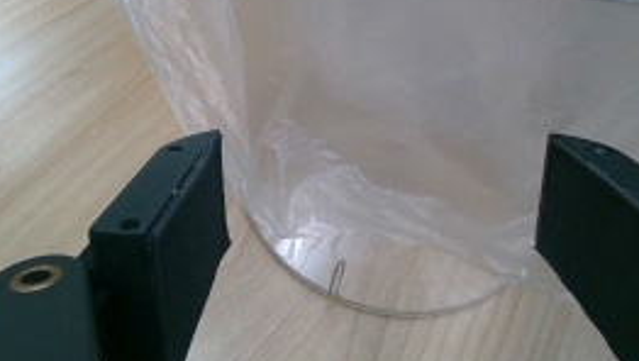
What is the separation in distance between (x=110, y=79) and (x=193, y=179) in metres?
0.190

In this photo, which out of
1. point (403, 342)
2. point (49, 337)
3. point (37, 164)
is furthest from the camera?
point (37, 164)

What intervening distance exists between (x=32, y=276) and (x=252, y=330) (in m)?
0.130

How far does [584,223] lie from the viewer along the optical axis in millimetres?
85

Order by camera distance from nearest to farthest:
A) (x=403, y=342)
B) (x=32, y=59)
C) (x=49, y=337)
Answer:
(x=49, y=337)
(x=403, y=342)
(x=32, y=59)

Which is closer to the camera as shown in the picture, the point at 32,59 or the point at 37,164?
the point at 37,164

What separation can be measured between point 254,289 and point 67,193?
8.7 centimetres

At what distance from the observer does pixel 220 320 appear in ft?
0.648

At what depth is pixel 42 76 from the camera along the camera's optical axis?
0.822ft

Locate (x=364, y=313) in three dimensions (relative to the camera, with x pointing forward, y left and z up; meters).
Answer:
(0.204, -0.017, -0.050)

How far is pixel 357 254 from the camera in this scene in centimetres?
21.6

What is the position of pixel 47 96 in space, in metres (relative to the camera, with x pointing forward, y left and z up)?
(0.245, 0.125, 0.039)

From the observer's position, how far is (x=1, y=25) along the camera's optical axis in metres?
0.266

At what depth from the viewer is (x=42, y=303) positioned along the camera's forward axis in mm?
66

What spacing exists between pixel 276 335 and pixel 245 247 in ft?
0.121

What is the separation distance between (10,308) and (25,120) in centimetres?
19.9

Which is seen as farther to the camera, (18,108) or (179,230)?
(18,108)

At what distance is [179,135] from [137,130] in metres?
0.018

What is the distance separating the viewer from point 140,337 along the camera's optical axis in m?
0.077

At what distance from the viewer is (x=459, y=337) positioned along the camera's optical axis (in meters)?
0.202

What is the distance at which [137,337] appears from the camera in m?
0.077

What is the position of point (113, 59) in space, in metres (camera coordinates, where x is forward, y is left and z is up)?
(0.262, 0.102, 0.060)

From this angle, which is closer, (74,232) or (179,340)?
(179,340)
